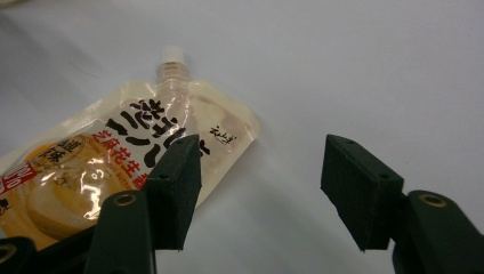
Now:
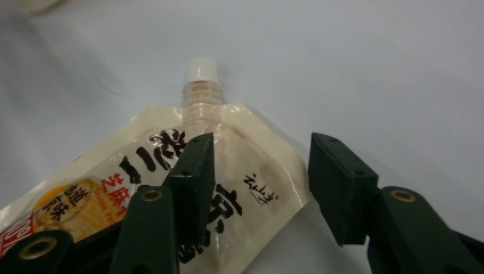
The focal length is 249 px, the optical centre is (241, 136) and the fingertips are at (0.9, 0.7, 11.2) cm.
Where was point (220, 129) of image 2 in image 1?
[189, 99]
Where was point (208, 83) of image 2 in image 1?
[178, 65]
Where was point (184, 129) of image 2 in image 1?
[159, 99]
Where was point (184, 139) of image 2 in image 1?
[160, 106]
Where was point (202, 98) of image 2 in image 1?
[173, 75]
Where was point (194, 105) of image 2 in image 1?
[166, 81]
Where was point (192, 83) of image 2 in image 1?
[164, 64]
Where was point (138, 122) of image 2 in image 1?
[119, 94]
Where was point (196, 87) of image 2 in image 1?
[168, 67]
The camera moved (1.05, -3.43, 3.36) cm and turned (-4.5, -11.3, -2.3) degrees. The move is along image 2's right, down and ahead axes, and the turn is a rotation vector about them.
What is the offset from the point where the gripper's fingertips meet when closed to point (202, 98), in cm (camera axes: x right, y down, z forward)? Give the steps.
Same point in image 1: (173, 75)
Lens distortion: small
Corrected for the turn = (173, 75) rotated by (4.5, 11.3, 2.3) degrees = (226, 54)
Parallax in y = 54 - 98 = -44 px
Pixels from centre = 54 - 136 = -82 px
Depth = (focal length * move down - pixels from centre * move ahead) / parallax = (249 * (-3.43) - (-82) * 3.36) / (-44) = (-854.07 - (-275.52)) / (-44) = -578.55 / (-44) = 13.1 cm
Right of the camera = (x - centre x) * depth / focal length = (202 - 241) * 13.1 / 249 = -2.1 cm
Down from the camera = (y - centre y) * depth / focal length = (98 - 136) * 13.1 / 249 = -2.0 cm
Offset = (right, down, depth) - fingertips = (-2.1, -2.0, 13.1) - (0.9, 0.7, 11.2) = (-3.0, -2.7, 1.9) cm
Between the fingers? no
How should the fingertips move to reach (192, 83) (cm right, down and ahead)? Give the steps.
Same point in image 1: (164, 64)
Lens distortion: small
Corrected for the turn = (164, 64) rotated by (4.5, 11.3, 2.3) degrees = (217, 43)
Parallax in y = 43 - 83 = -40 px
Pixels from centre = 43 - 136 = -93 px
Depth = (focal length * move down - pixels from centre * move ahead) / parallax = (249 * (-3.43) - (-93) * 3.36) / (-40) = (-854.07 - (-312.48)) / (-40) = -541.59 / (-40) = 13.5 cm
Right of the camera = (x - centre x) * depth / focal length = (192 - 241) * 13.5 / 249 = -2.7 cm
Down from the camera = (y - centre y) * depth / focal length = (83 - 136) * 13.5 / 249 = -2.9 cm
Offset = (right, down, depth) - fingertips = (-2.7, -2.9, 13.5) - (0.9, 0.7, 11.2) = (-3.6, -3.6, 2.3) cm
Between the fingers? no
